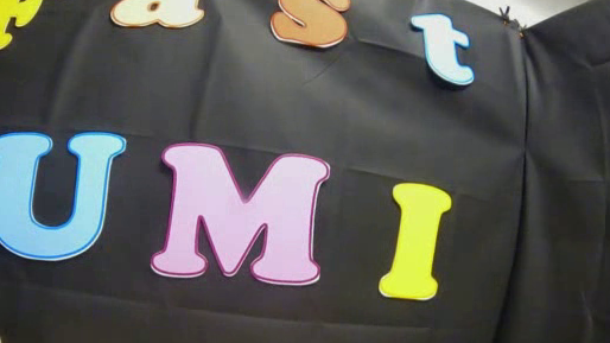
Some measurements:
Input: Along the viewing direction, how far away is the surface at (300, 255)?
Output: 755 millimeters
Input: What's the as-the-crow-flies distance from the surface at (311, 306) to the surface at (495, 252)?
Output: 520 millimeters
Input: Kindly provide the distance between the surface at (247, 292) and the surface at (556, 304).
Output: 767 millimeters
Input: How far is the surface at (398, 287) located from the surface at (300, 255)?
Output: 241 millimeters
Input: what is distance of the surface at (97, 230) to the camera
Output: 670 millimeters
Input: Figure out whether the surface at (247, 292) or the surface at (495, 252) is nearer the camera.
Output: The surface at (247, 292)
Input: How far does the camera sit from the surface at (398, 287)?
Output: 802 millimeters
Input: Tell me the distance from the camera to the surface at (556, 304).
Output: 782 millimeters
